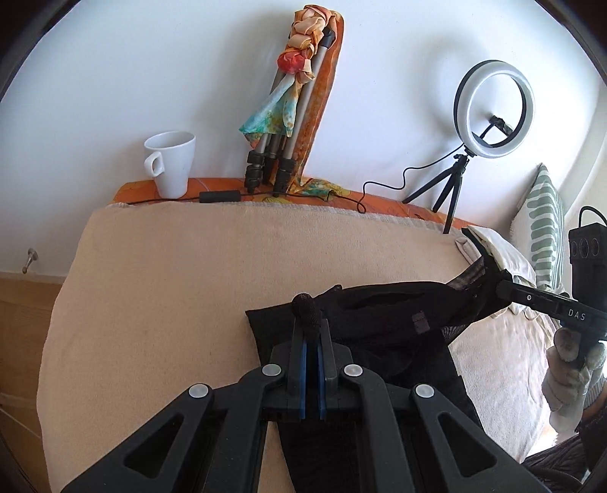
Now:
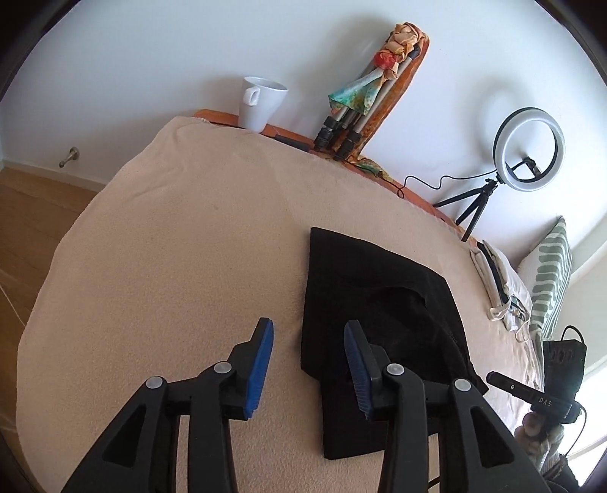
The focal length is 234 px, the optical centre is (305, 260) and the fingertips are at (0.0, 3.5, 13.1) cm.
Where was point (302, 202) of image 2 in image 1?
[238, 280]
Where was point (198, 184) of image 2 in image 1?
[121, 308]
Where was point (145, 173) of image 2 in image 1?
[72, 311]
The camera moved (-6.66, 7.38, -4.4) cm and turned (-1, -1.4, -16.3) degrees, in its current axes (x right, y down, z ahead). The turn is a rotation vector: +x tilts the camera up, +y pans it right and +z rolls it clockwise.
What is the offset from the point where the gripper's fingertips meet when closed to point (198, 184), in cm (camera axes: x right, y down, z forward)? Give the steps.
Match in image 1: (121, 308)
Lens distortion: too large to triangulate
Depth by eye ≈ 22.6 cm
Right of the camera ≈ -11.7 cm
Down from the camera ≈ -8.4 cm
From the fingertips = (right, down, depth) - fingertips = (-11.7, -8.4, 22.6) - (0.0, 3.5, 13.1) = (-11.7, -11.9, 9.5) cm
Is that point where the fingertips would close? no
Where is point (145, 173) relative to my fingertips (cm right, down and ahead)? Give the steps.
Match in image 1: (72, 311)
Lens distortion: too large to triangulate
Depth by eye ≈ 20.1 cm
Right of the camera ≈ -17.8 cm
Down from the camera ≈ -9.7 cm
From the fingertips = (right, down, depth) - fingertips = (-17.8, -9.7, 20.1) - (0.0, 3.5, 13.1) = (-17.8, -13.2, 7.0) cm
Is that point where the fingertips would close? no
